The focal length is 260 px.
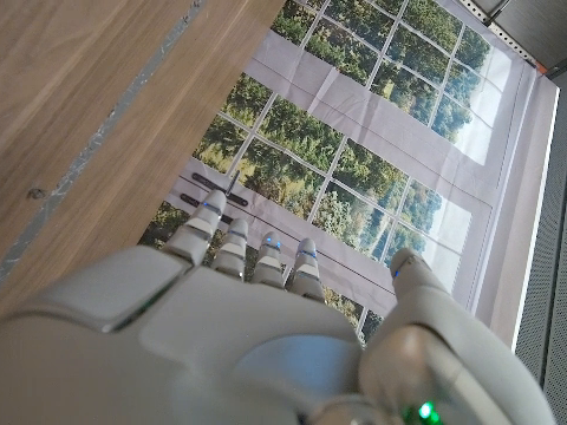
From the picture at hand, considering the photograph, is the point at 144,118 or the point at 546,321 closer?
the point at 144,118

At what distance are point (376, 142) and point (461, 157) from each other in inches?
10.37

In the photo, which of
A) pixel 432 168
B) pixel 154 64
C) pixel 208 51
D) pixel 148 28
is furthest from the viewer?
pixel 432 168

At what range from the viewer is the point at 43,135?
235 millimetres

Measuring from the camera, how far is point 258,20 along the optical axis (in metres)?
0.578

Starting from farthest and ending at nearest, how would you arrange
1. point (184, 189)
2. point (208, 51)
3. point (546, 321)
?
point (546, 321) > point (184, 189) > point (208, 51)

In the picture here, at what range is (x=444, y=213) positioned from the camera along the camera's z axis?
651 mm

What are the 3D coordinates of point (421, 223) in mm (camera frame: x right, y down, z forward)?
(352, 27, 635)

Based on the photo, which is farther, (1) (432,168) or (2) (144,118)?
(1) (432,168)

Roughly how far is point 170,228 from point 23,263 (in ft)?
0.868

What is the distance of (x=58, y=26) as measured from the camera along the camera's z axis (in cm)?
20.7

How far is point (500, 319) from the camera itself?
613 millimetres

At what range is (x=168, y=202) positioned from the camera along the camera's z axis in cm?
55.3

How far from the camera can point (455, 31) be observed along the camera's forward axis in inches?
30.67

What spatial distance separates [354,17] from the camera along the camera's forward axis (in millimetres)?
743

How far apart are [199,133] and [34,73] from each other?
356 mm

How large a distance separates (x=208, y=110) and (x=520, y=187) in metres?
0.868

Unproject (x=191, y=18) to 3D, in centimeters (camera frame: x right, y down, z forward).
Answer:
(-11.2, -22.4, 35.1)

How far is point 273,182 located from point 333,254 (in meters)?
0.202

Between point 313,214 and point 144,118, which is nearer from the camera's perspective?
point 144,118

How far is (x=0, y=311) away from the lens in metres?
0.281

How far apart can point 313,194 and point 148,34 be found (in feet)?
1.302

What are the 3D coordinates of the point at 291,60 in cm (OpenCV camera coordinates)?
(2.3, -35.3, 67.8)
